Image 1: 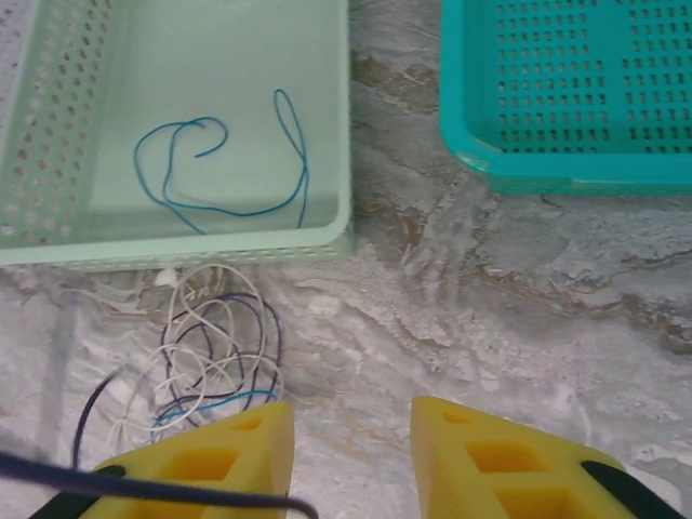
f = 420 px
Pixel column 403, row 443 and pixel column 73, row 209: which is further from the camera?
pixel column 73, row 209
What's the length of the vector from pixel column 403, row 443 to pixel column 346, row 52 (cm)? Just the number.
25.7
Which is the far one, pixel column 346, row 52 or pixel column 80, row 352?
pixel column 80, row 352
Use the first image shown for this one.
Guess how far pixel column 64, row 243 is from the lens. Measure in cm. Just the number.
34.0
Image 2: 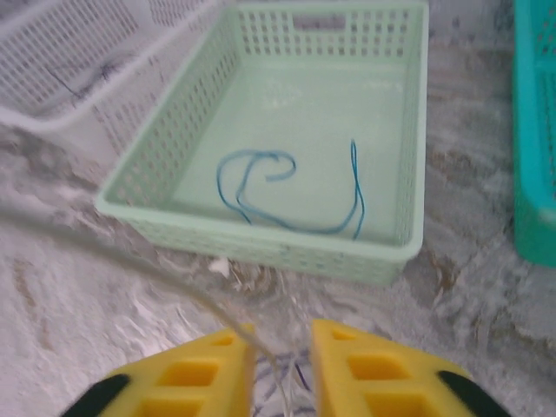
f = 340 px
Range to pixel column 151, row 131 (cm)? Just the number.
32.7
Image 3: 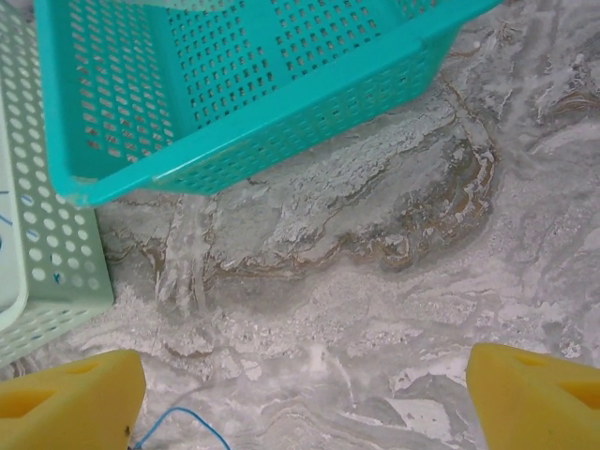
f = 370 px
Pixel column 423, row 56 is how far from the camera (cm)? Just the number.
19.7
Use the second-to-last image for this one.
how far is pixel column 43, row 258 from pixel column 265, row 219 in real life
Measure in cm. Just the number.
23.9
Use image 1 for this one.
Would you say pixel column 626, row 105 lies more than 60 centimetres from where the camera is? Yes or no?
No.
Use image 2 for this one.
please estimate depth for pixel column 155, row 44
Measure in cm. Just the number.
36.2
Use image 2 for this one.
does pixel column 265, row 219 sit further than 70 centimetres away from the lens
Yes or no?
No.
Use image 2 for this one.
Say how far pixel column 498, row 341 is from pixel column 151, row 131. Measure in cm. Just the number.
34.5
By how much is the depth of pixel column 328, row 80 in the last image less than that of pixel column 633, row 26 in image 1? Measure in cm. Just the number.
16.5
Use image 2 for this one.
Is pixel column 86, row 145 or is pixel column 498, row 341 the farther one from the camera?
pixel column 86, row 145
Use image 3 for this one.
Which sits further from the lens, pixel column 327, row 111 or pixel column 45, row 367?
pixel column 45, row 367
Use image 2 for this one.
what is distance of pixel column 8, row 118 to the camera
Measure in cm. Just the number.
32.4
